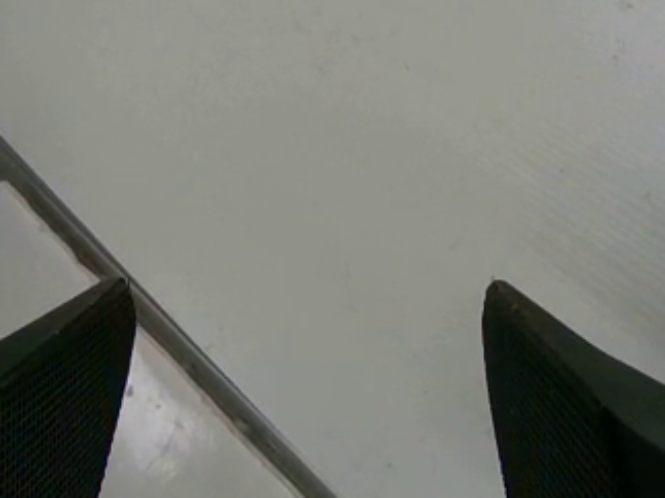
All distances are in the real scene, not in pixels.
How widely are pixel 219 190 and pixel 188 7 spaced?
110mm

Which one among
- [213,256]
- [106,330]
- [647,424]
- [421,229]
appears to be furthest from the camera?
[213,256]

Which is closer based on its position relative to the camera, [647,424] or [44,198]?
[647,424]

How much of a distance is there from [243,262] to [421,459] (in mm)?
151

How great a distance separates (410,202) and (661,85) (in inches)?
5.17

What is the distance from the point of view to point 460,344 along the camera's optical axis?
0.396 meters

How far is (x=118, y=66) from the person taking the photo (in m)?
0.521

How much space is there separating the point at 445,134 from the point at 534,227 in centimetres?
6.1

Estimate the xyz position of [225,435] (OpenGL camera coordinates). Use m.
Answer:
(-0.066, -0.114, -0.503)

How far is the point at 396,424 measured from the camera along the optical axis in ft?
1.404

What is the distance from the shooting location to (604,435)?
0.082m

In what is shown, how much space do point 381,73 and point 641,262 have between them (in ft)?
0.504

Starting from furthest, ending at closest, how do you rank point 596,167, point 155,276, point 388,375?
point 155,276, point 388,375, point 596,167

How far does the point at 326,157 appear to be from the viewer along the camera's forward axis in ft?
1.403

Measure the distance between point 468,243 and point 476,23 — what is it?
103 millimetres

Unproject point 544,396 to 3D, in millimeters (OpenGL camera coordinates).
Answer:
(28, -19, -106)

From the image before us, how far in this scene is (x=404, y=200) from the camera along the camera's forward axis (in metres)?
0.403

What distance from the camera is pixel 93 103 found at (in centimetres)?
54.2

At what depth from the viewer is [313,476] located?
47.0cm

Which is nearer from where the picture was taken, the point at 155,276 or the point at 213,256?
the point at 213,256

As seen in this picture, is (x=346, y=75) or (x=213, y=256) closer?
(x=346, y=75)

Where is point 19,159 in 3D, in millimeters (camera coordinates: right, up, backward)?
(-236, 68, -608)

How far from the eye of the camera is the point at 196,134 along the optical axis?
1.594ft
